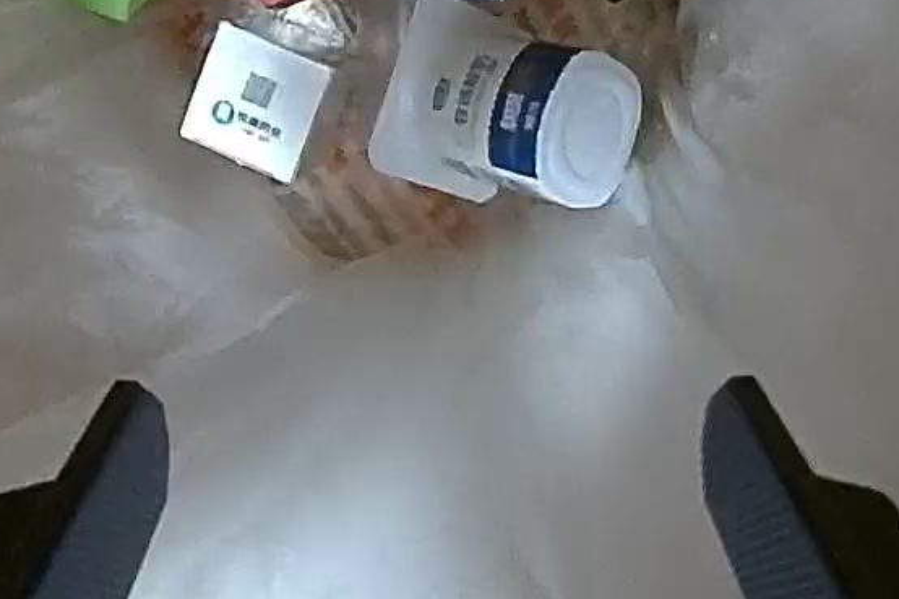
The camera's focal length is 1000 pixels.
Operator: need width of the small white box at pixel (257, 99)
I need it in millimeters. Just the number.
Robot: 43
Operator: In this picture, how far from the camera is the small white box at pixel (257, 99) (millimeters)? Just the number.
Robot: 328
